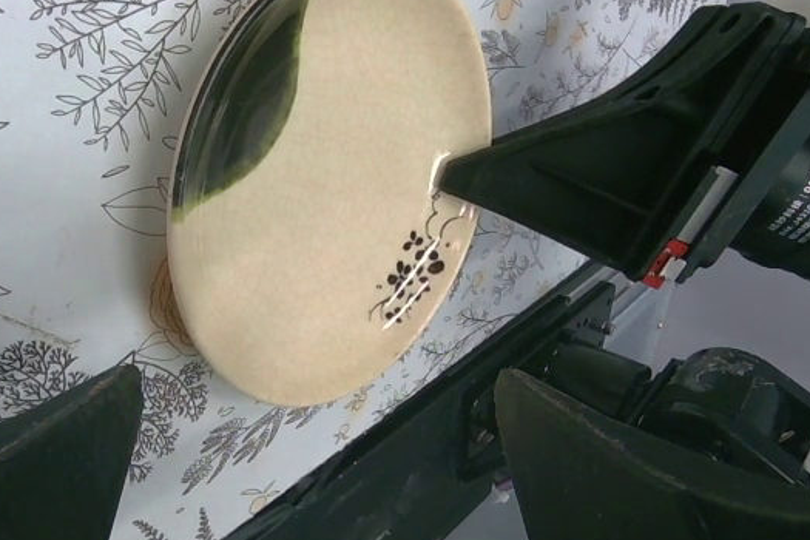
What's the forward offset of the plate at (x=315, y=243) from the fingertips along the tool axis? -> Around 7.5 cm
